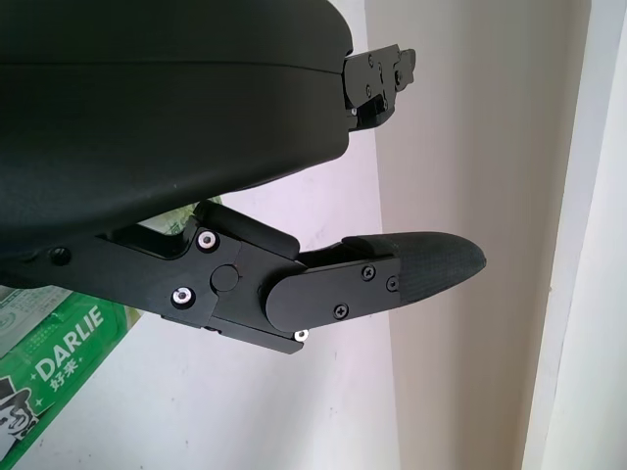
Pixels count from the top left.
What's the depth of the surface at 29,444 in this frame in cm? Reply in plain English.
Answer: From the viewpoint of this photo, the surface at 29,444 is 11.3 centimeters away.
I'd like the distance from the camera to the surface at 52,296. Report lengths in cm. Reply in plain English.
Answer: The distance from the camera to the surface at 52,296 is 11.8 centimeters.
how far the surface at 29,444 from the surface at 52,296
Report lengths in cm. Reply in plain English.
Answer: A straight line from the surface at 29,444 to the surface at 52,296 would be 4.3 centimeters long.
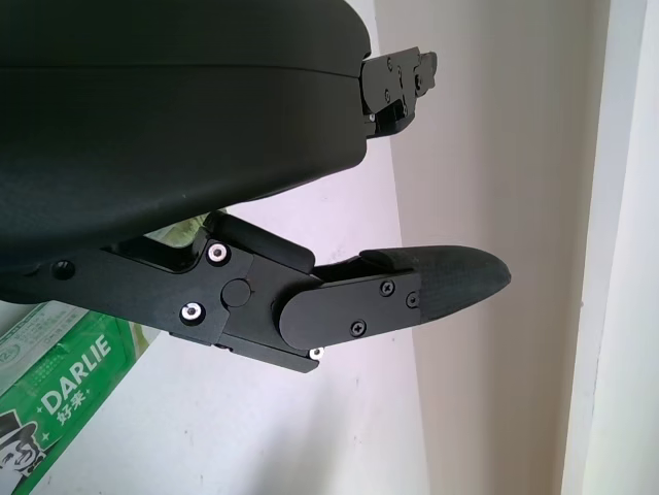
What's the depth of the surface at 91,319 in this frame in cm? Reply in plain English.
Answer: From the viewpoint of this photo, the surface at 91,319 is 12.5 centimeters away.
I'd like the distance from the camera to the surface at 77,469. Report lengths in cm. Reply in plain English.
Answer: The distance from the camera to the surface at 77,469 is 13.3 centimeters.
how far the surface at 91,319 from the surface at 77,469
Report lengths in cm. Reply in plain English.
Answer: A straight line from the surface at 91,319 to the surface at 77,469 would be 5.3 centimeters long.
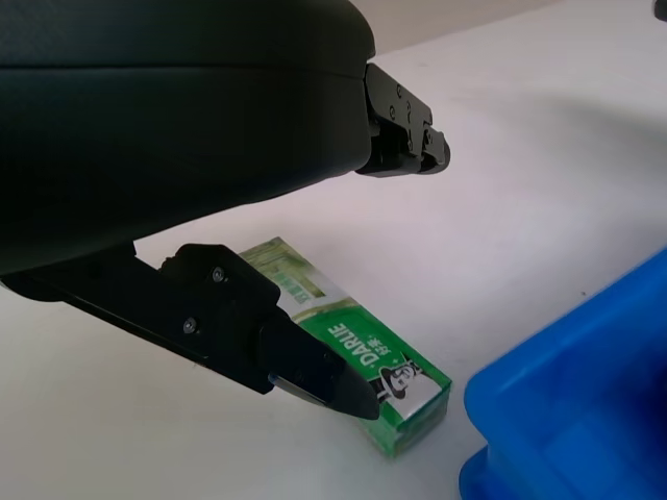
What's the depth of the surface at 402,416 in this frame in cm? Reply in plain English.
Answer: From the viewpoint of this photo, the surface at 402,416 is 15.0 centimeters away.
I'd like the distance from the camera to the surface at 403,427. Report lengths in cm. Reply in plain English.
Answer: The distance from the camera to the surface at 403,427 is 15.0 centimeters.
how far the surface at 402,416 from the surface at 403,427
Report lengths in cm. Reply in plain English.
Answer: A straight line from the surface at 402,416 to the surface at 403,427 would be 0.4 centimeters long.
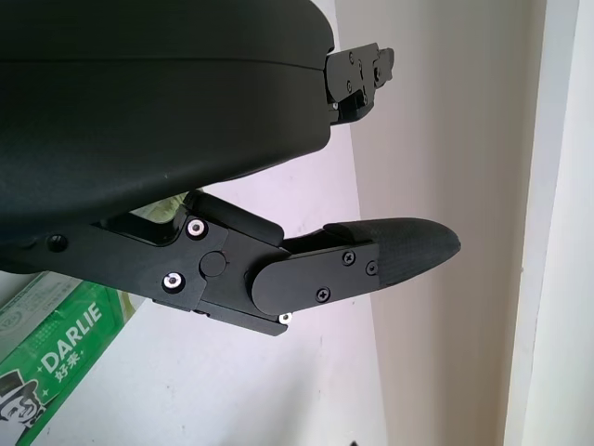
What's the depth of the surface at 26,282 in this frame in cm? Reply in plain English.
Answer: From the viewpoint of this photo, the surface at 26,282 is 12.7 centimeters away.
